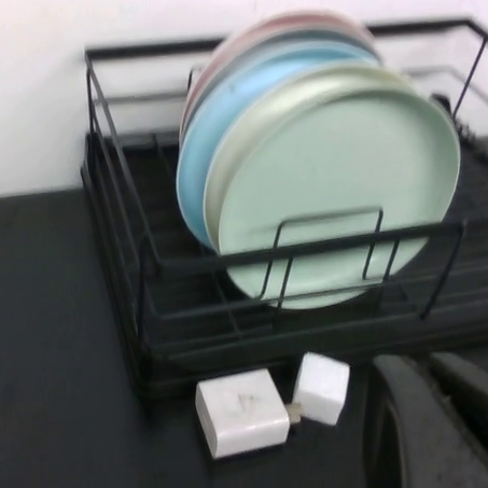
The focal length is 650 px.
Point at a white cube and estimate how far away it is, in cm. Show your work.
Location: (321, 388)
Edges: (311, 419), (330, 358)
Size in the image = √((330 − 311)² + (419 − 358)²) = 64 px
Physical size ≈ 4.9 cm
Depth = focal length × physical size ÷ size in the image = 650 × 4.9 ÷ 64 = 49.8 cm
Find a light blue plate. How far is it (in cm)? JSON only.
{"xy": [282, 63], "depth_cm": 49.7}
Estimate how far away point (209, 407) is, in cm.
46.0
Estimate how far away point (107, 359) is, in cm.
53.2
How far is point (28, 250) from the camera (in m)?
0.64
